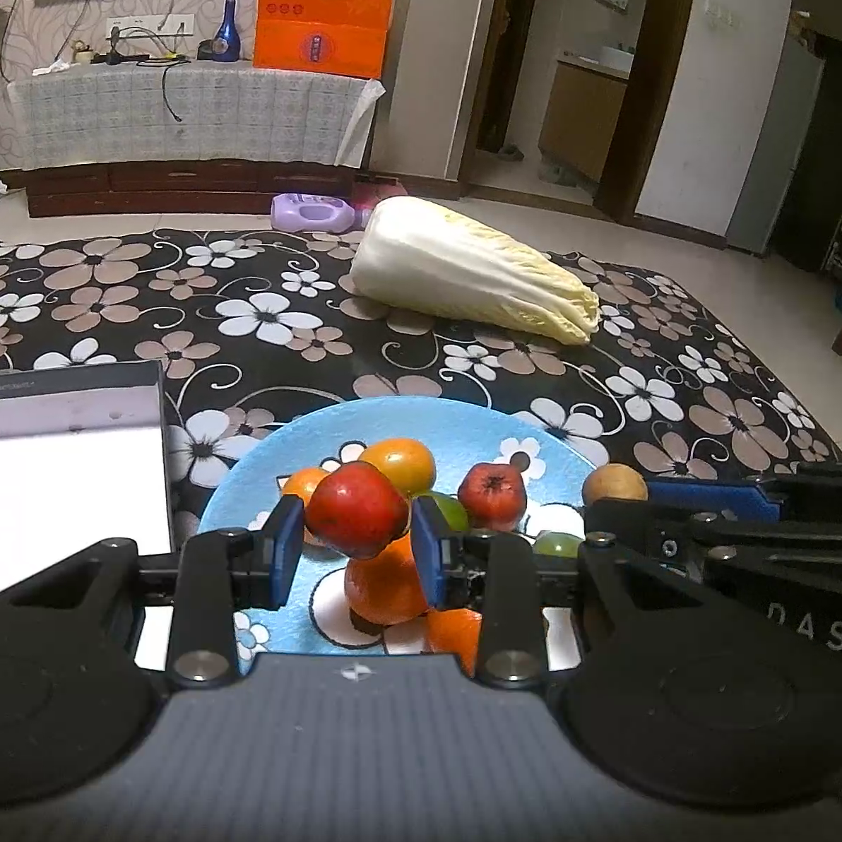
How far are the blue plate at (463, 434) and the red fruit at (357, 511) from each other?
139mm
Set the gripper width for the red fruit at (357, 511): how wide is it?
27mm
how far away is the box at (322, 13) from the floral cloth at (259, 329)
1443mm
